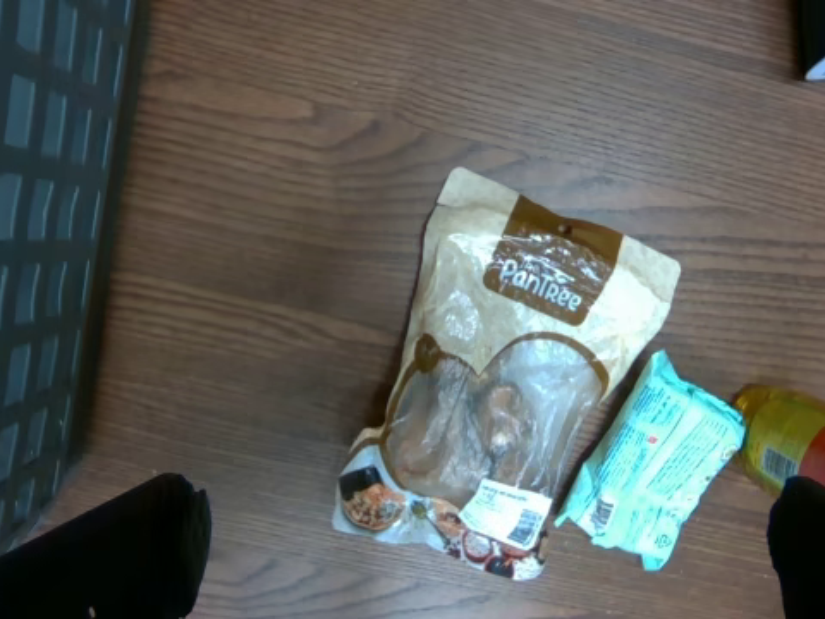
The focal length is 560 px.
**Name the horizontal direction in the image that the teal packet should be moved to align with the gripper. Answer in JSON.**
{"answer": "left"}

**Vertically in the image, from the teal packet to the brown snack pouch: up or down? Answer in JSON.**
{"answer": "up"}

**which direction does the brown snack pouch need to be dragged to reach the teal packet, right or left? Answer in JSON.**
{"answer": "right"}

